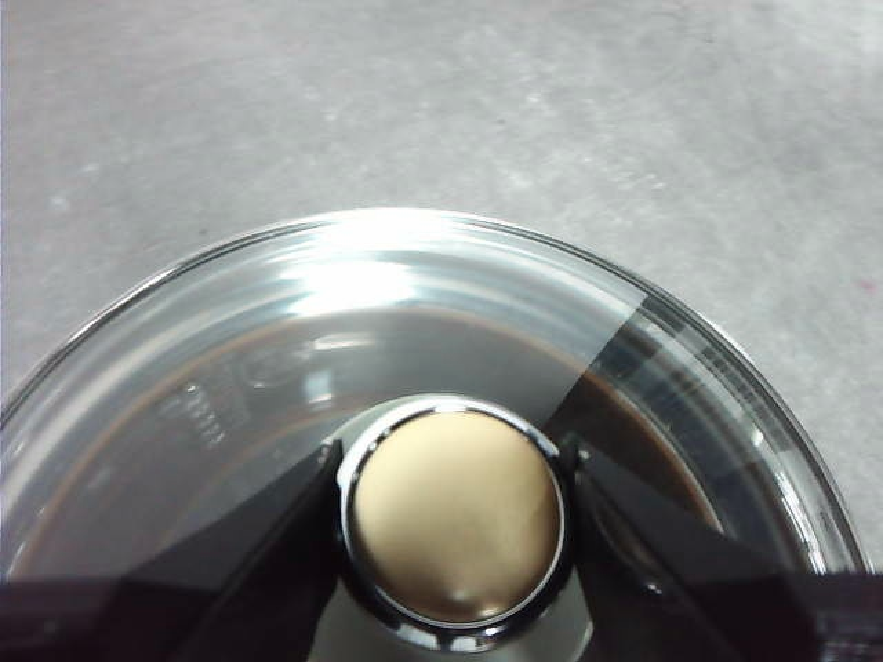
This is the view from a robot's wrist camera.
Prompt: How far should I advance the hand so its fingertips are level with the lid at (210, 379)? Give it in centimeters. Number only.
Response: 6.3

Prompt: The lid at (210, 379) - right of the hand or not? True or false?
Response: false

